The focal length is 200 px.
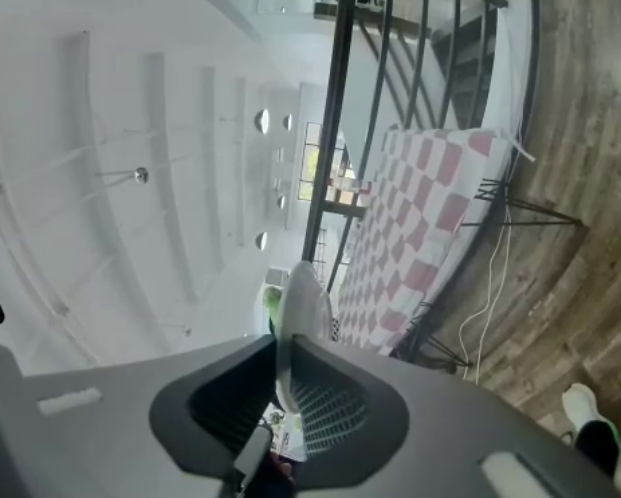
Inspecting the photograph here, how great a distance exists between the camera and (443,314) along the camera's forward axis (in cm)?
130.8

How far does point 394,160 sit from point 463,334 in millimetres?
1139

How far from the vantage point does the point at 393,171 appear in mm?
732

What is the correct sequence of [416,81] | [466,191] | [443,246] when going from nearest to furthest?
1. [466,191]
2. [443,246]
3. [416,81]

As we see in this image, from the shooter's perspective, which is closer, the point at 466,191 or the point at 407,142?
the point at 466,191

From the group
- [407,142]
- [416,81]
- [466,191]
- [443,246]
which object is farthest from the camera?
[416,81]

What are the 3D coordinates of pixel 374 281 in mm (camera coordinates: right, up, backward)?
(250, -125, -780)

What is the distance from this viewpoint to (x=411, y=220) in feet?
1.836

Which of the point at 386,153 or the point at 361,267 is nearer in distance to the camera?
the point at 386,153

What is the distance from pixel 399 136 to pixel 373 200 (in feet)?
1.077

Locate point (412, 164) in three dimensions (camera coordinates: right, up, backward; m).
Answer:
(0.318, 0.256, -0.575)

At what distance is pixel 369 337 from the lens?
70.8 centimetres

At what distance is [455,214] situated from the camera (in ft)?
1.335

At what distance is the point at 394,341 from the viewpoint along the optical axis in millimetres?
665

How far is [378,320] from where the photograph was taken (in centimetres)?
66.1

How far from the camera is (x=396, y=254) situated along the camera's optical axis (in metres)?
0.631

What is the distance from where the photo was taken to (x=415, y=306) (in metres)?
0.561

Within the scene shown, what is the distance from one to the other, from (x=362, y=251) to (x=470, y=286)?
779mm

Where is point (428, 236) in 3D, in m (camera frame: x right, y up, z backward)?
(0.285, 0.027, -0.463)

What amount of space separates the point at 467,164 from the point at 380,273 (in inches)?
18.44

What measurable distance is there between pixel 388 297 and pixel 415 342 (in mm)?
1078

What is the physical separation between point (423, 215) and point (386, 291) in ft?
0.901
